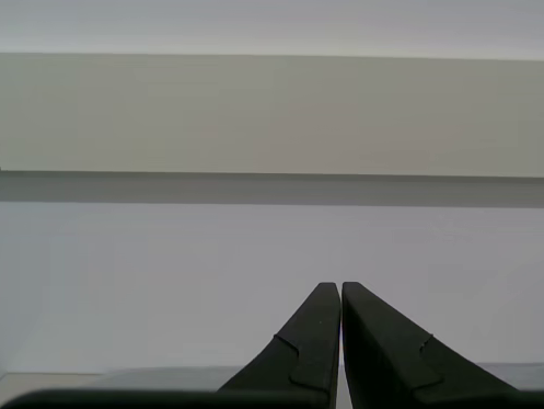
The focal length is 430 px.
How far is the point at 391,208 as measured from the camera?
53.5 centimetres

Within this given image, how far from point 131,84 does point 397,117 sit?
282 millimetres

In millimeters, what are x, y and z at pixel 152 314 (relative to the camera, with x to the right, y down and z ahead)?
(-165, 152, 595)

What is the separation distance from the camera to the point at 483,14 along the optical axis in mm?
451

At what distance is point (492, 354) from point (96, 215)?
58.0cm

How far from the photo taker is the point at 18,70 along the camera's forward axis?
1.515ft

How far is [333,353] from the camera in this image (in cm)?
6.6

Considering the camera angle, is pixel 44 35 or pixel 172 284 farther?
pixel 172 284

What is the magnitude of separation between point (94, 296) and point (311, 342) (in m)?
0.585

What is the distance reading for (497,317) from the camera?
0.577 m

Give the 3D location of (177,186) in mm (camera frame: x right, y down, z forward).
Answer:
(-115, -21, 538)

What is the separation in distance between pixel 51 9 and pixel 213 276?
13.83 inches

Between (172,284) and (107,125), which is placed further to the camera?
(172,284)

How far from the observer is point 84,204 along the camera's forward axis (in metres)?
0.550

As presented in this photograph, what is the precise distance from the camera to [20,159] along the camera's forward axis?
1.620 feet

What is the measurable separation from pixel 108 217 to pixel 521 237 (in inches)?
20.95

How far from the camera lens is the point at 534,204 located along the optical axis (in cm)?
52.5

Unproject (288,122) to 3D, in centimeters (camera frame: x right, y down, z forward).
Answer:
(1.8, -8.7, 46.5)

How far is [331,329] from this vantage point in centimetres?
7.5

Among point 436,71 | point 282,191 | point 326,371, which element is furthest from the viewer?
point 282,191

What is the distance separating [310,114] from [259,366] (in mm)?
420

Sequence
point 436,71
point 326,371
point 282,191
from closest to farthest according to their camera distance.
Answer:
point 326,371
point 436,71
point 282,191

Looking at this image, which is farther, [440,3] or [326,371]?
[440,3]
